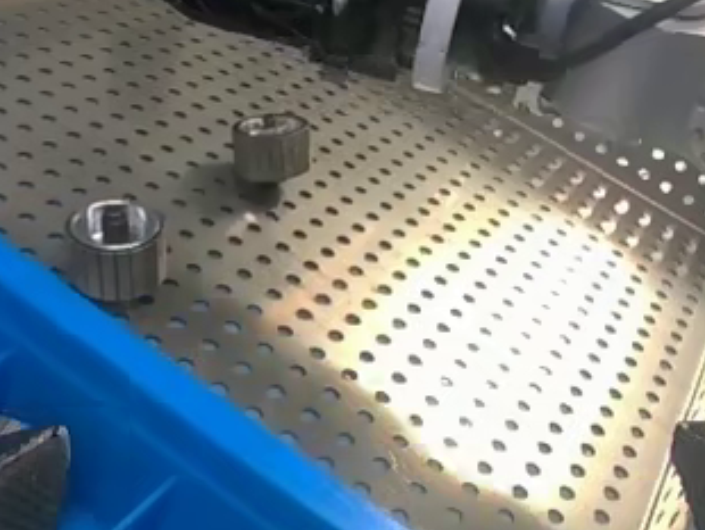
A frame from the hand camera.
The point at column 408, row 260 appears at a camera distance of 41 cm.
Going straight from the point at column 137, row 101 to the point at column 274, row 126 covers 7 cm.
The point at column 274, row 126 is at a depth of 40 cm.
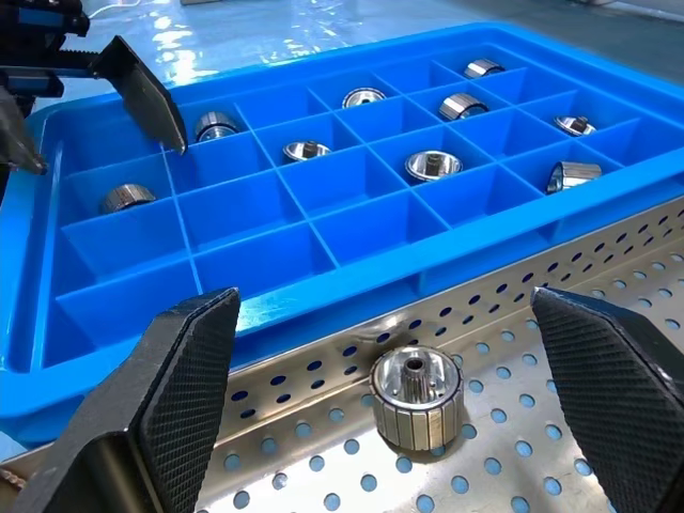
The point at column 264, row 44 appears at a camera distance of 52 cm.
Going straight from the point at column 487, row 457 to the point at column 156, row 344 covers 14 cm.
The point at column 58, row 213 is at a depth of 21 cm.
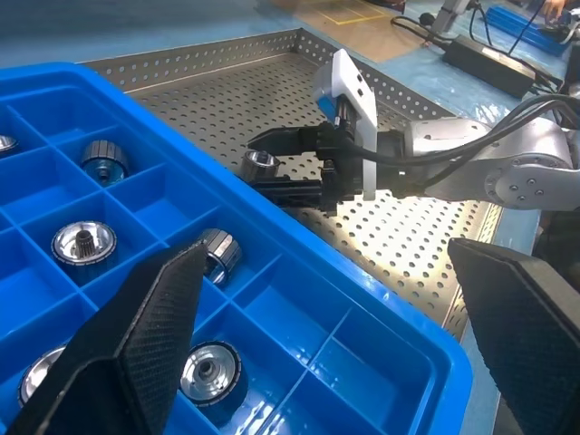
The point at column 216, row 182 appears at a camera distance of 24 cm.
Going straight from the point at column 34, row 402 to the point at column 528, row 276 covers 9 cm.
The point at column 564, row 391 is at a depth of 6 cm.
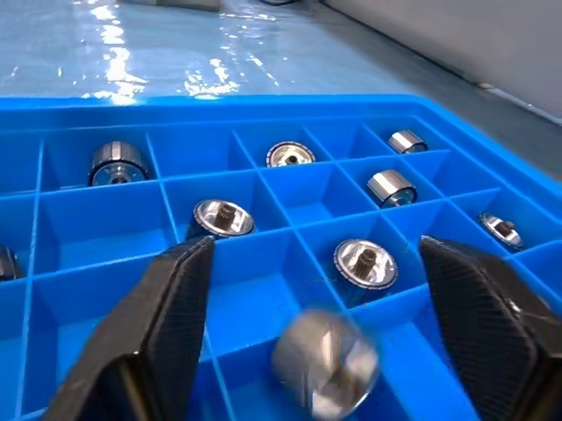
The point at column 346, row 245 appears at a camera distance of 19 cm.
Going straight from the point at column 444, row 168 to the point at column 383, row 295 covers 15 cm.
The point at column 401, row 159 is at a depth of 25 cm.
